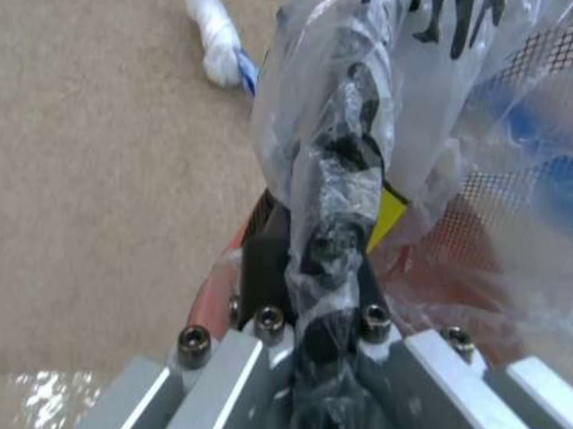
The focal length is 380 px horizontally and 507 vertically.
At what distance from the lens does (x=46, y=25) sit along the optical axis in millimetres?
485

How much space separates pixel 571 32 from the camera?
0.486ft

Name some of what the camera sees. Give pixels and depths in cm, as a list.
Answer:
- white wrapped roll [217, 29]: 51.9 cm

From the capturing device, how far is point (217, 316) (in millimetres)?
118

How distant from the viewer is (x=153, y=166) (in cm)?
48.2

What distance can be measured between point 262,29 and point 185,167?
0.235m

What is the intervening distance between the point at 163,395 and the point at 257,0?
2.069ft

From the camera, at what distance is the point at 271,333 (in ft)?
0.311

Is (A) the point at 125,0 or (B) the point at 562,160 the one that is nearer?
(B) the point at 562,160

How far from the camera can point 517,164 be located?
0.591ft

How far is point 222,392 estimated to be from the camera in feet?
0.243

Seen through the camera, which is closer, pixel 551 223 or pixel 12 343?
pixel 551 223

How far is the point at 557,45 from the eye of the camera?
0.501 feet

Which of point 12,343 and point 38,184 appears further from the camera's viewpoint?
point 38,184

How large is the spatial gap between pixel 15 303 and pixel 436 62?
0.439m

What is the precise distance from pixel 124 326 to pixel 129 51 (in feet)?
0.935

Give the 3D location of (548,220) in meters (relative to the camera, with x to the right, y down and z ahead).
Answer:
(0.121, 0.002, 0.183)

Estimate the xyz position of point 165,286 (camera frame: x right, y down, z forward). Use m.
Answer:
(-0.143, 0.065, 0.443)
